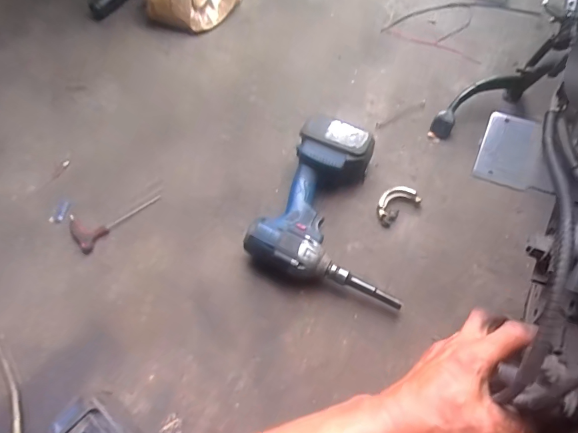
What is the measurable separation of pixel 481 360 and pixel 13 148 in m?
0.795

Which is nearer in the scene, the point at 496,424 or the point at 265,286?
the point at 496,424

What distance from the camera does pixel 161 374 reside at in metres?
0.542

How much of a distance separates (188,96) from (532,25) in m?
0.715

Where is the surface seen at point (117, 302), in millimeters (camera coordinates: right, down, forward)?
(-247, 125, 601)

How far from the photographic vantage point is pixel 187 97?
749mm

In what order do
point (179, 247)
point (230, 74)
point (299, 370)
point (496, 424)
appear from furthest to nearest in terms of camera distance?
point (230, 74)
point (179, 247)
point (299, 370)
point (496, 424)

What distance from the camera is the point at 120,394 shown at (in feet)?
1.732

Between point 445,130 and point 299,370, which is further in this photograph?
point 445,130

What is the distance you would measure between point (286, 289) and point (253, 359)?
0.102 meters

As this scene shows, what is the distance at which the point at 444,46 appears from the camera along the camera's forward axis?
768mm

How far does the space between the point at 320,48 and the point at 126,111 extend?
37.8cm

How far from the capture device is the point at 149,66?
2.532 feet

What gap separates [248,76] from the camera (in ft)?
2.500

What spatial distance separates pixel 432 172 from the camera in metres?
0.655

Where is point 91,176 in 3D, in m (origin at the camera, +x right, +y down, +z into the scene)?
(-0.331, -0.068, 0.700)

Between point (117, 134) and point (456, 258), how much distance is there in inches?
23.68

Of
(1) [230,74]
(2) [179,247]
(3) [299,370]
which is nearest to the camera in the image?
(3) [299,370]

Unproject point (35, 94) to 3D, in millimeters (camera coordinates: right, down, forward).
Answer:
(-423, -206, 706)

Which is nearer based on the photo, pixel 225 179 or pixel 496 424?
pixel 496 424

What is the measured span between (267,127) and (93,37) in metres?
0.384

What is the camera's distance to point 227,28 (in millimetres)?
813

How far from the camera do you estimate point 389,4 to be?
2.706ft
